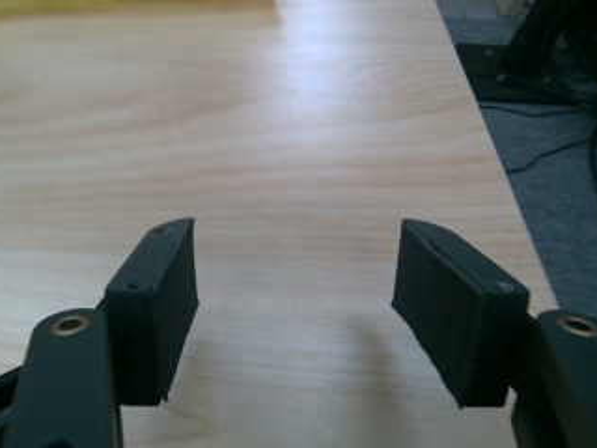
How far back from the lens is the point at (x=303, y=355)? Answer in mm. Answer in a sentence. The z-distance from the camera to the point at (x=303, y=355) is 114 millimetres.
Looking at this photo, would you say the point at (x=357, y=116) is nearer to the camera than the point at (x=176, y=239)? Return a boolean. False
The point at (x=55, y=51) vs the point at (x=13, y=226), which is nearer the lens? Answer in a sentence. In the depth comparison of the point at (x=55, y=51) and the point at (x=13, y=226), the closer one is the point at (x=13, y=226).
Can you tell how far the point at (x=428, y=286) is from the camera? Answer in mm. Answer in a sentence. In camera coordinates, the point at (x=428, y=286) has a depth of 85 millimetres.
Depth estimate for the point at (x=144, y=122), please. Answer in mm. Answer in a sentence. From the viewpoint of this photo, the point at (x=144, y=122) is 164 millimetres away.
how far between the point at (x=55, y=51) and the point at (x=13, y=226)
Answer in mm. Answer in a sentence. Measured point to point, the point at (x=55, y=51) and the point at (x=13, y=226) are 107 millimetres apart.
